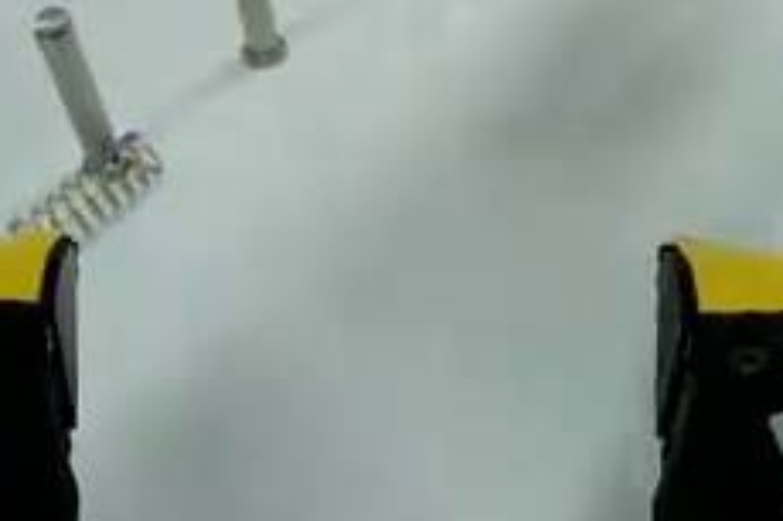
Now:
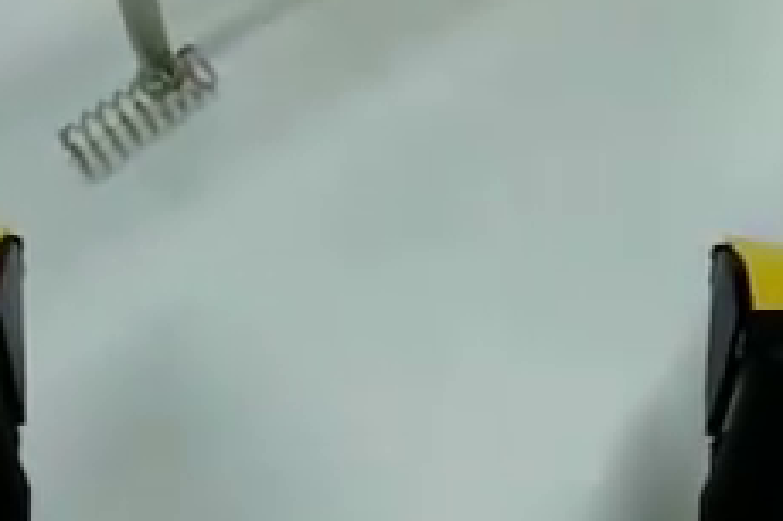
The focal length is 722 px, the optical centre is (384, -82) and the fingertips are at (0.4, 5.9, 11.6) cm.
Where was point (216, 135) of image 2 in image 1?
[170, 213]
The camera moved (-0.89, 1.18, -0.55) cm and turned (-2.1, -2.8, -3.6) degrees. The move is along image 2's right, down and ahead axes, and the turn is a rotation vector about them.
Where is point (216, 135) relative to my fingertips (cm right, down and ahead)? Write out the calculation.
Same point in image 1: (170, 213)
Lens distortion: too large to triangulate
Depth ~ 19.9 cm
Right of the camera ~ -4.9 cm
Down from the camera ~ 6.3 cm
From the fingertips = (right, down, depth) - fingertips = (-4.9, 6.3, 19.9) - (0.4, 5.9, 11.6) = (-5.3, 0.4, 8.3) cm
Between the fingers? no
